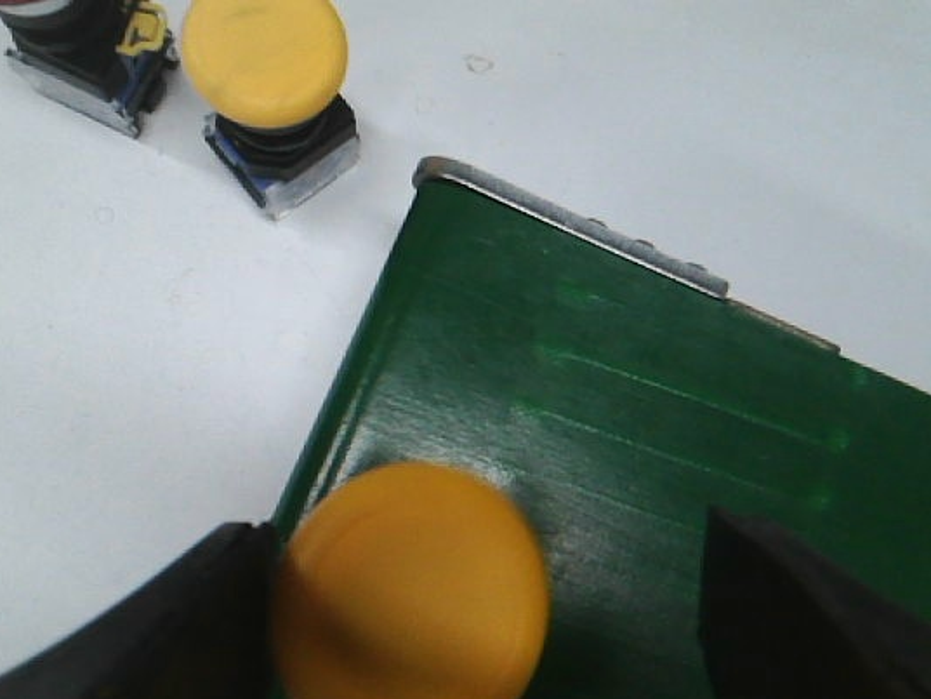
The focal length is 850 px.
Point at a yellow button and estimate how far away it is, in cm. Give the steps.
Location: (266, 61)
Edges: (184, 64), (346, 64)
Size in pixels = 346 - 184 = 162 px
Real size ~ 3.7 cm
Depth = focal length * real size / size in pixels = 850 * 3.7 / 162 = 19.4 cm
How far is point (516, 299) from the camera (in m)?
0.20
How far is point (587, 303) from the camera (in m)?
0.20
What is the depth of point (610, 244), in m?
0.21
